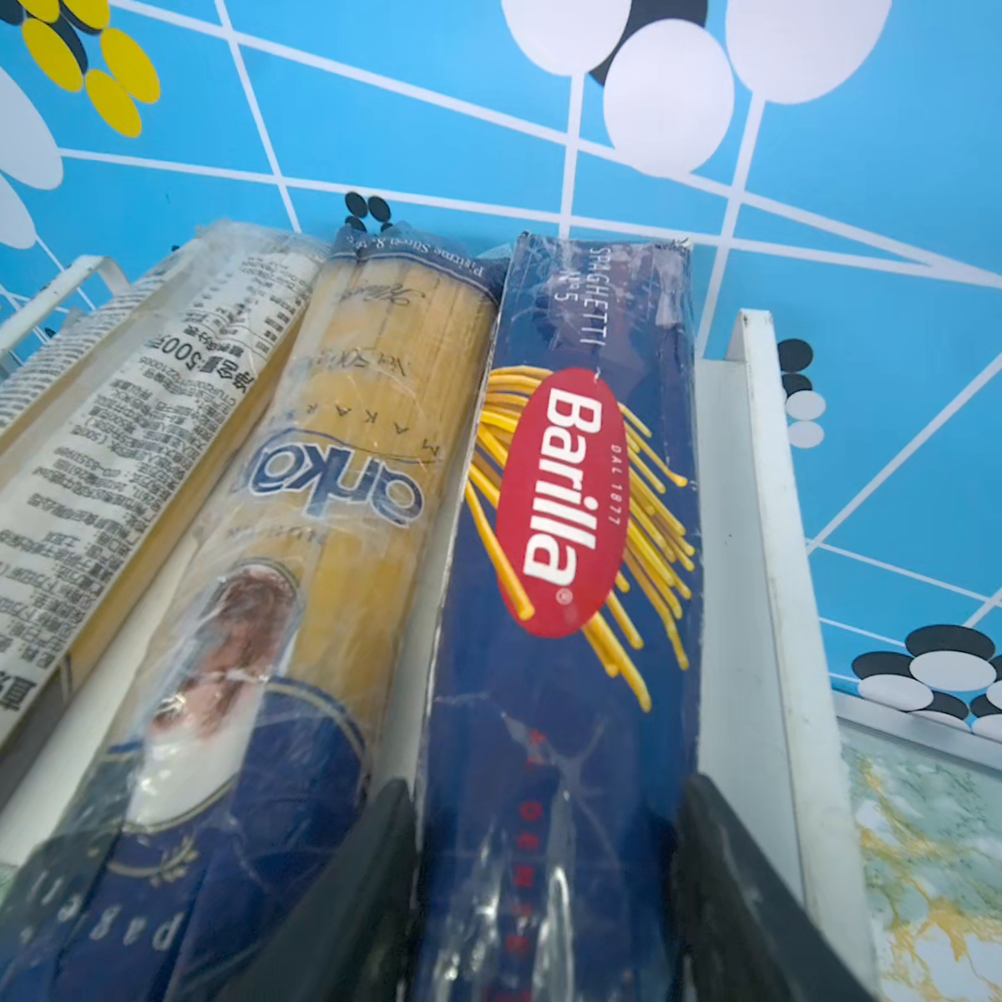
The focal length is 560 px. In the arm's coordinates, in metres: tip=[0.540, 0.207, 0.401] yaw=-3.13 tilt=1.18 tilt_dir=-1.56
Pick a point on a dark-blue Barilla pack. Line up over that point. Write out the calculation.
Dark-blue Barilla pack: at (571, 520)
Going straight down, the gripper lands at: (537, 805)
Offset right in the picture ≈ 0.008 m
Offset up in the picture ≈ 0.053 m
Picture right, in the arm's axes = (cos(yaw), sin(yaw)) = (cos(-3.13), sin(-3.13)) = (-1.000, -0.012)
Picture up, in the arm's axes = (-sin(yaw), cos(yaw)) = (0.012, -1.000)
Move = offset right × picture right + offset up × picture up = 0.008 × (-1.000, -0.012) + 0.053 × (0.012, -1.000) = (-0.007, -0.053) m
Goal = tip + move = (0.540, 0.207) + (-0.007, -0.053) = (0.533, 0.154) m
Distance to move = √((-0.007)² + (-0.053)²) = 0.053 m
Already lined up (within 0.02 m)? 0.053 ≥ 0.02, so no
